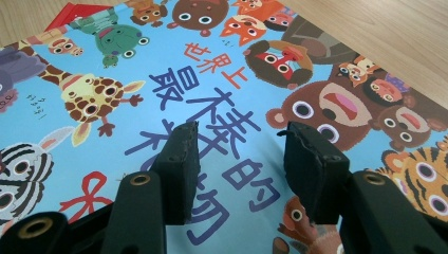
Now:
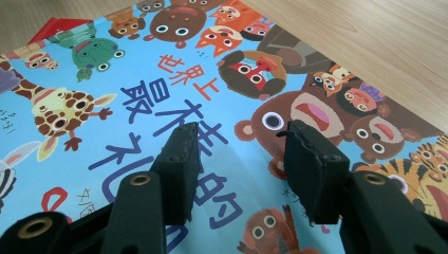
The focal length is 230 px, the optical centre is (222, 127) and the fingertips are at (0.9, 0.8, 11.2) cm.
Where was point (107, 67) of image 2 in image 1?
[132, 54]
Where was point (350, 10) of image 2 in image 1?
[366, 2]
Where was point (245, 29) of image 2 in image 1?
[268, 19]
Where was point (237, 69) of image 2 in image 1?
[263, 58]
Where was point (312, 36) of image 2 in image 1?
[331, 28]
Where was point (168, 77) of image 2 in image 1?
[196, 65]
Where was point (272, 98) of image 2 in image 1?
[300, 88]
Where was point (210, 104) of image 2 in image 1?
[240, 92]
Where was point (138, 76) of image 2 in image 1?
[166, 64]
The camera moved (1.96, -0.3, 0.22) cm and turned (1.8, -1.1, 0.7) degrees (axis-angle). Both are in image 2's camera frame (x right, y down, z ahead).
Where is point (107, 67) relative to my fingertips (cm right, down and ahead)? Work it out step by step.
Same point in image 1: (132, 54)
Lens distortion: small
With the camera's turn undone = (132, 54) rotated by (-1.8, 1.1, -0.7) degrees = (137, 63)
Shift in x = 137 − 107 = 30 px
Pixels from centre = 137 − 222 = -85 px
Depth = (focal length × move right − pixels from centre × move ahead) / shift = (230 × 1.96 − (-85) × 0.22) / 30 = (450.8 − (-18.7)) / 30 = 469.5 / 30 = 15.7 cm
Right of the camera ≈ -8.0 cm
Down from the camera ≈ -4.2 cm
Offset = (right, down, depth) − fingertips = (-8.0, -4.2, 15.7) − (0.9, 0.8, 11.2) = (-8.9, -5.0, 4.5) cm
Between the fingers? no
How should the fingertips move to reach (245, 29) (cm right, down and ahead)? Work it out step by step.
Same point in image 1: (268, 19)
Lens distortion: small
With the camera's turn undone = (268, 19) rotated by (-1.8, 1.1, -0.7) degrees = (271, 27)
Shift in x = 271 − 245 = 26 px
Pixels from centre = 271 − 222 = 49 px
Depth = (focal length × move right − pixels from centre × move ahead) / shift = (230 × 1.96 − 49 × 0.22) / 26 = (450.8 − 10.78) / 26 = 440.02 / 26 = 16.9 cm
Right of the camera = (x − centre x) × depth / focal length = (245 − 222) × 16.9 / 230 = 1.7 cm
Down from the camera = (y − centre y) × depth / focal length = (29 − 127) × 16.9 / 230 = -7.2 cm
Offset = (right, down, depth) − fingertips = (1.7, -7.2, 16.9) − (0.9, 0.8, 11.2) = (0.8, -8.0, 5.7) cm
Between the fingers? no
